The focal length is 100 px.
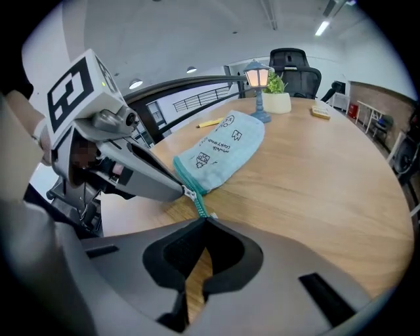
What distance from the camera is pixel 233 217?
0.347 feet

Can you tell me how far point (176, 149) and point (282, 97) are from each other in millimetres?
429

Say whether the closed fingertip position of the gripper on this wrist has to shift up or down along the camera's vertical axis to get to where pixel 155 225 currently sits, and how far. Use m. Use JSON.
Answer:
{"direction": "down", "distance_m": 0.029}

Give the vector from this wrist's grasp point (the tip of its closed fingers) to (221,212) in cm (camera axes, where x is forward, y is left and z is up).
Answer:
(0.8, -2.3, 0.0)

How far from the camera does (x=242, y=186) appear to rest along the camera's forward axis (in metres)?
0.133

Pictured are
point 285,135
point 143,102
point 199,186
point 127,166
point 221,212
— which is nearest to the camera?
point 127,166

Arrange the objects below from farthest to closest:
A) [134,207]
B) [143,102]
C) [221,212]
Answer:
[143,102], [134,207], [221,212]

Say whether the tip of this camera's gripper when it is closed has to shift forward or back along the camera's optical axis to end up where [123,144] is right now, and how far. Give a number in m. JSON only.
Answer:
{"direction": "back", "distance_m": 0.023}

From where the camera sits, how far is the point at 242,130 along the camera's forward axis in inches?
6.13

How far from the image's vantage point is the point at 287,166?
0.435 ft

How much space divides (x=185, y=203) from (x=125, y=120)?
0.441ft

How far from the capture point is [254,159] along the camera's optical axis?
0.165 meters

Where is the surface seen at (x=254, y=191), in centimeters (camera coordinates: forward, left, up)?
(12.2, -6.1, -2.9)

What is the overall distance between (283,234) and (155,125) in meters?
0.624

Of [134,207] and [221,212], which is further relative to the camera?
[134,207]

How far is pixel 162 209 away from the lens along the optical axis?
14.3cm

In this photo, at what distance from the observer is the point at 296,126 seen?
21.2 cm

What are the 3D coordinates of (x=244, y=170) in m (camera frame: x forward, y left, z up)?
(0.153, -0.058, -0.002)

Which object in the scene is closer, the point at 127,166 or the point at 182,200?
the point at 127,166

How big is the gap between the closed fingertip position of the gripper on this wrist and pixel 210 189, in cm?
4.0

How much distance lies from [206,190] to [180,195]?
3.6 cm

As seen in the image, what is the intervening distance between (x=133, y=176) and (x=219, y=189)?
10.7cm

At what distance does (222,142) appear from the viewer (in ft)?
0.547

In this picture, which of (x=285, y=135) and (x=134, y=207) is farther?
(x=285, y=135)

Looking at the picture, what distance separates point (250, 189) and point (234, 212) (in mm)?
39

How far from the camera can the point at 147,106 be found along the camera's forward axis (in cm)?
41.0

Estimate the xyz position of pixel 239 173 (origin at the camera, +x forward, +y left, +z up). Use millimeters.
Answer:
(152, -50, -6)
